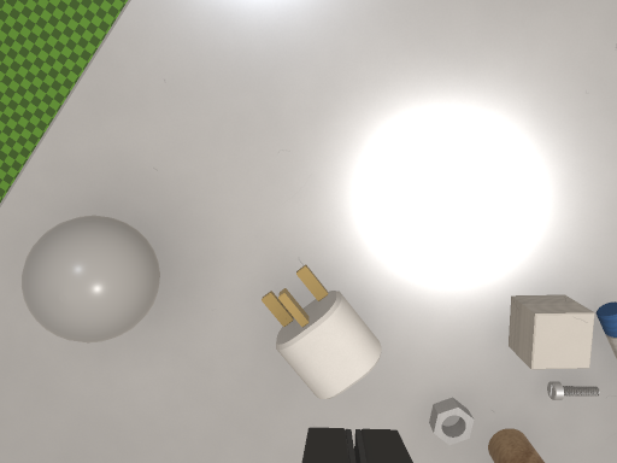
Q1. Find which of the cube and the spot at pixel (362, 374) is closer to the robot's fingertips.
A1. the spot at pixel (362, 374)

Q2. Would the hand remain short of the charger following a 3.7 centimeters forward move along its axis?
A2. yes

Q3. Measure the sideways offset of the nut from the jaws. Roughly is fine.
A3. 6 centimeters right

